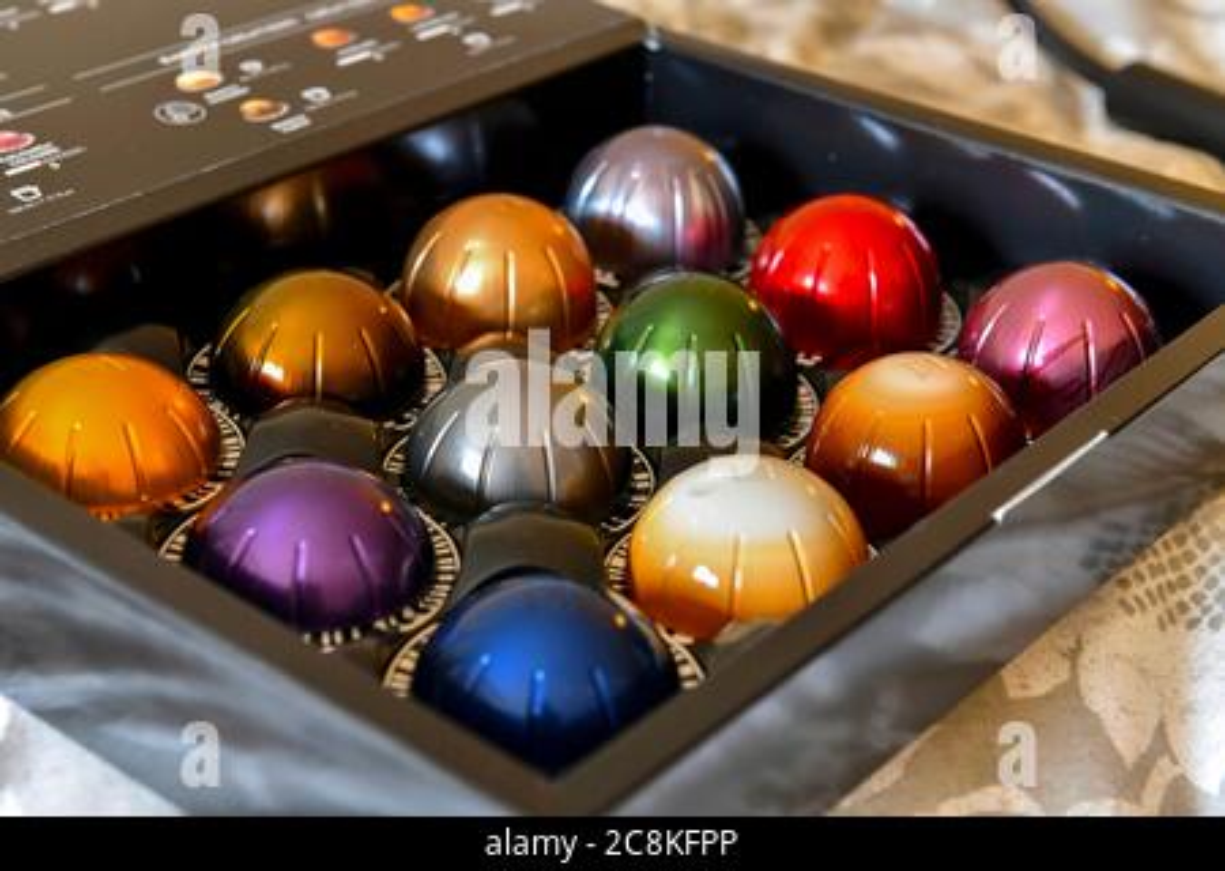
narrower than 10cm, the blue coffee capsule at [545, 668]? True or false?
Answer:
true
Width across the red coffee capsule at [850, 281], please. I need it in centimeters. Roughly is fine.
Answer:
approx. 5cm
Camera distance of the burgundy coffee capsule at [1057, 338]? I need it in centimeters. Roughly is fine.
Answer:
approx. 76cm
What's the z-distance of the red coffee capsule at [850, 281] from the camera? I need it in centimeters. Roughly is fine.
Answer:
approx. 79cm
